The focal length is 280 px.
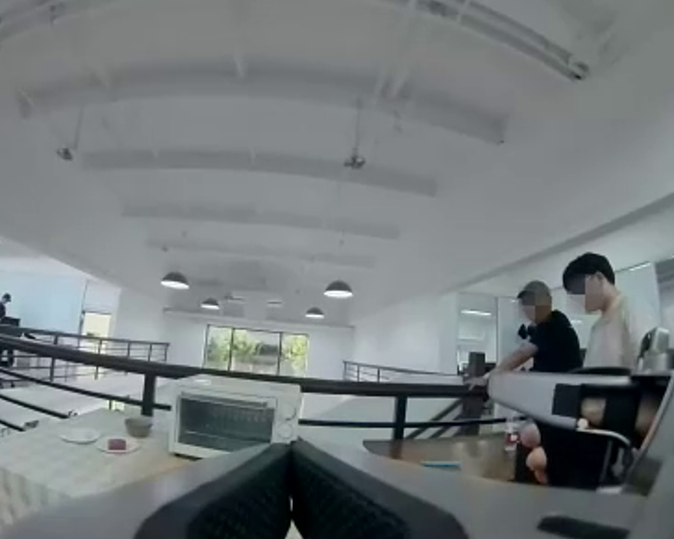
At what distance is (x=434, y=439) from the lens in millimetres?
1377

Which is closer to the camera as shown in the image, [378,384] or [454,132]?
[378,384]

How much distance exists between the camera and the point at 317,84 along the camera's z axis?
2594mm

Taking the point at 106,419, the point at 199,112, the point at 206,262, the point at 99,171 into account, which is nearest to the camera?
the point at 106,419

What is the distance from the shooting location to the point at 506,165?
10.596 ft

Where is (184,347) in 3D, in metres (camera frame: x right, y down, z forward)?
(-3.828, 1.948, 6.182)

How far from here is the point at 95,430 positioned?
70.1cm

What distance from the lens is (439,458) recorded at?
3.505ft

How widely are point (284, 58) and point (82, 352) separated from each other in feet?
9.357

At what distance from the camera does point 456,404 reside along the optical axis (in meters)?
3.169

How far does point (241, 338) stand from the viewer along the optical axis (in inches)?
264.31

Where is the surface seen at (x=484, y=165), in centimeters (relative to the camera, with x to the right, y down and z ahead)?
(195.3, -137.1, 354.6)

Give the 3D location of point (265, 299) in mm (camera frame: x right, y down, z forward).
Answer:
(-1819, 755, 6983)

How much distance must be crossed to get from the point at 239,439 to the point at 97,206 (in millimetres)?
5519

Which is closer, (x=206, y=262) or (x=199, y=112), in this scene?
(x=199, y=112)

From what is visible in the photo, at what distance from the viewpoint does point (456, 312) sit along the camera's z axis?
4532 millimetres

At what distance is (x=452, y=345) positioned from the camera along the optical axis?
4.340 metres

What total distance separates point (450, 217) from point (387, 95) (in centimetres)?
227.9

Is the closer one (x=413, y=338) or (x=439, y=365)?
(x=439, y=365)

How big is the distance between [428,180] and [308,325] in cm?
470.8

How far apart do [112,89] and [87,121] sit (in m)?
0.823

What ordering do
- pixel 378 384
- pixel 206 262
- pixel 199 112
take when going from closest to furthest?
pixel 378 384, pixel 199 112, pixel 206 262

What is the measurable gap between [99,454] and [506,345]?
5498 millimetres
